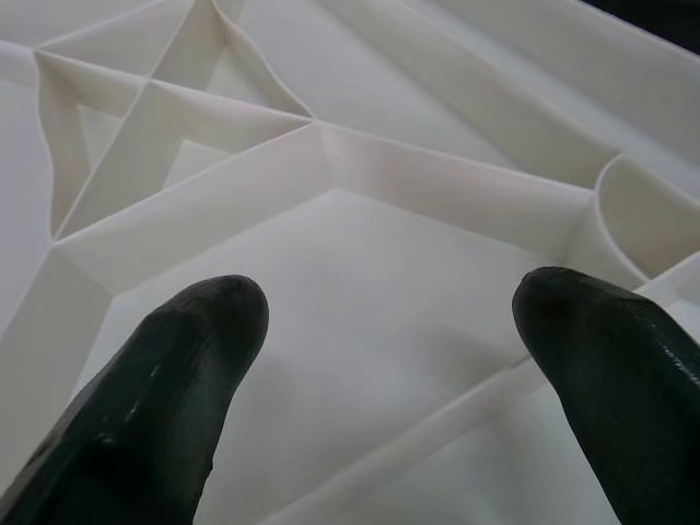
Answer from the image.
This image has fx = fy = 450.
So how far away from us is the point at (168, 259) in this picture, in cm?
Answer:
14.8 centimetres
how far away is the point at (432, 69) from the camera in this shot
I need it in cm.
Answer:
18.6 centimetres
State how much farther from the camera the point at (323, 199) is than the point at (214, 400). I need it in cm.
Answer:
9.1 centimetres
what is distance of the point at (89, 267) to the camera
I need it in cm.
Answer:
13.5 centimetres
Estimate how far the point at (89, 267) lies from the point at (214, 400) in the physical scene. I need it in cm.
Answer:
8.9 centimetres
Looking at this photo, what's the depth of the point at (163, 212), in cm?
Answer:
13.3 centimetres
distance from camera to the point at (447, 256), in cm?
Answer:
14.3 centimetres
Distance, the point at (432, 69) to the point at (168, 259), in cm?
Answer:
13.0 centimetres
